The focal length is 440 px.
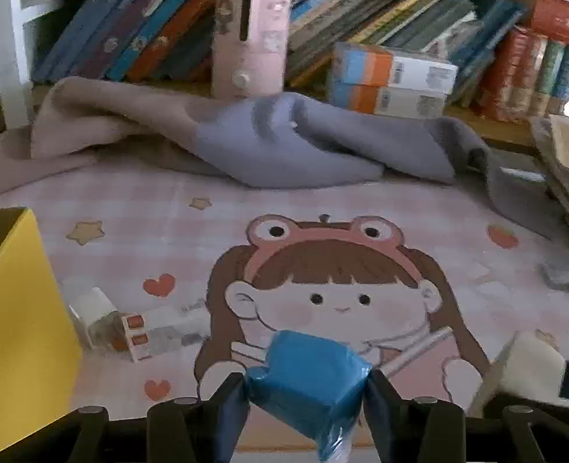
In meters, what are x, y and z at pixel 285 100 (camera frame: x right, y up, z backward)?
(0.000, 0.133, -0.432)

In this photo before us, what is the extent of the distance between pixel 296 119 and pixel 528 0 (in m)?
0.409

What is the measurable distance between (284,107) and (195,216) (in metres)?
0.142

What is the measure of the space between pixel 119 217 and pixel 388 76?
0.338m

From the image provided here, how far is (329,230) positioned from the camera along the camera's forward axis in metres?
0.391

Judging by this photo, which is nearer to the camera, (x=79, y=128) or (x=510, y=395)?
(x=510, y=395)

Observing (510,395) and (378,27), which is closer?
(510,395)

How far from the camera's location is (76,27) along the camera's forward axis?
0.500 meters

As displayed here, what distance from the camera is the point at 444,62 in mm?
488

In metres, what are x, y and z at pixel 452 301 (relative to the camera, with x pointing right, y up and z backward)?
(0.138, -0.055, -0.335)

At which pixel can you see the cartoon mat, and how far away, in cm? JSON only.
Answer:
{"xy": [425, 223], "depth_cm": 41.6}

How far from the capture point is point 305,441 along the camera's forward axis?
232 millimetres

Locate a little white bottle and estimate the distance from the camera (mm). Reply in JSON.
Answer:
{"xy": [95, 308], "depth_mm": 265}

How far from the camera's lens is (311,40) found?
521 millimetres

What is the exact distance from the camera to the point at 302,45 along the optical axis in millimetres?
527

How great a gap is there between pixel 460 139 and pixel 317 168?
177mm

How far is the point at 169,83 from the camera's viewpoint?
0.551 metres

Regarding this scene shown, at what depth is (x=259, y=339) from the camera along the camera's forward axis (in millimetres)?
290
